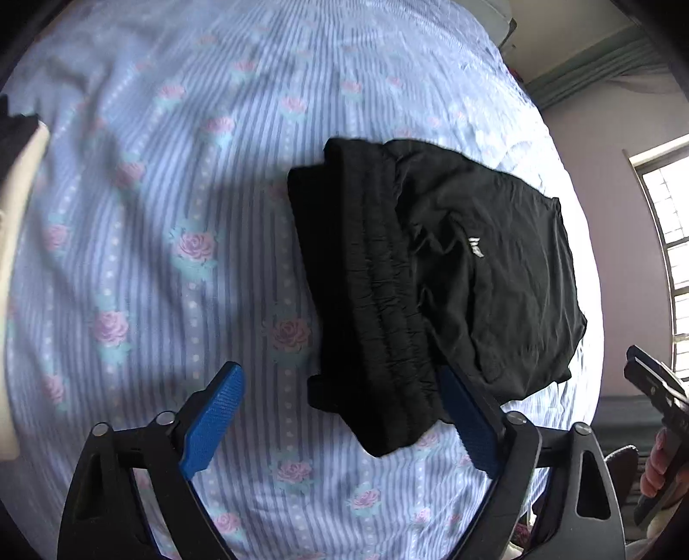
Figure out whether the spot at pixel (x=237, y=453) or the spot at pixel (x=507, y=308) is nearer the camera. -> the spot at pixel (x=237, y=453)
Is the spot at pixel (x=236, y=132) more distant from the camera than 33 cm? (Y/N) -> N
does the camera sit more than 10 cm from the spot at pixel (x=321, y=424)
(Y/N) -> Y
